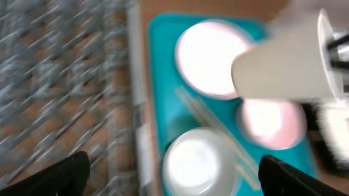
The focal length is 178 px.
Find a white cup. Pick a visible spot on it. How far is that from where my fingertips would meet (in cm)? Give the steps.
Where the fingertips would meet: at (173, 161), depth: about 9.5 cm
White cup: at (197, 164), depth: about 31.8 cm
Ahead = object depth - fingertip depth = 31.8 - 9.5 = 22.3 cm
Right of the fingertips: about 4.0 cm
Down from the fingertips: about 8.4 cm
Total distance = sqrt(ahead^2 + right^2 + down^2) = sqrt(22.3^2 + 4.0^2 + 8.4^2) = 24.2 cm
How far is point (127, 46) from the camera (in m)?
0.352
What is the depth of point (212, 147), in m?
0.328
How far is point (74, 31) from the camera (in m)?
0.339
